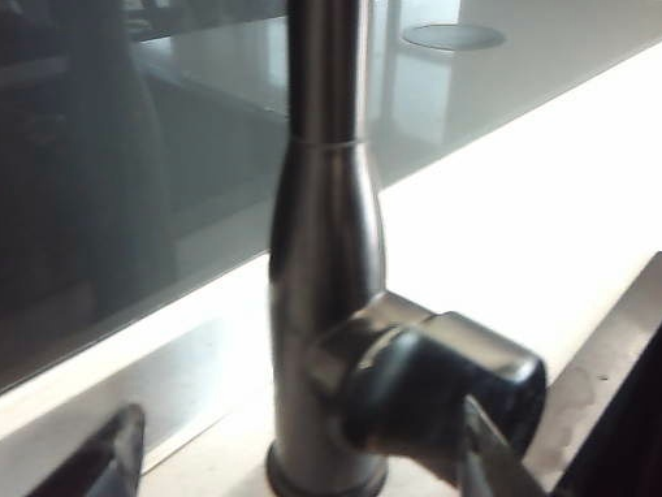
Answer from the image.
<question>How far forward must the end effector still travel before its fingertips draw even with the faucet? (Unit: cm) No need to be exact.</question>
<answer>Still 5 cm.</answer>
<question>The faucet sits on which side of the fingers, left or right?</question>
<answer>It's right for the faucet.</answer>
